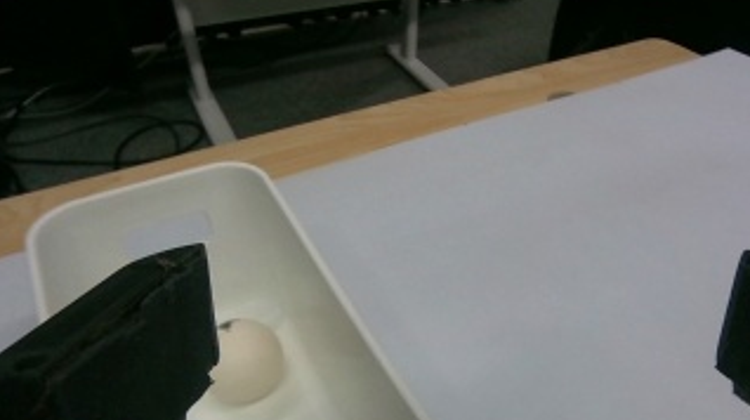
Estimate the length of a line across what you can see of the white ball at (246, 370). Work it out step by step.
Physical size ≈ 3.9 cm
Edge pixels: (242, 401), (255, 322)
Apparent size = √((255 - 242)² + (401 - 322)²) = 80 px
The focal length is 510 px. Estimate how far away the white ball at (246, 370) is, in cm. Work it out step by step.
Distance from the camera = focal length · physical size / apparent size = 510 · 3.9 / 80 = 24.9 cm
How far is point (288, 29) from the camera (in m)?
2.135
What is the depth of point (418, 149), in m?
0.431
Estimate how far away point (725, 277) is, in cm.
34.3
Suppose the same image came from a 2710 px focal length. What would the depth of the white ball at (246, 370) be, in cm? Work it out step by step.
Distance from the camera = focal length · physical size / apparent size = 2710 · 3.9 / 80 = 132.1 cm
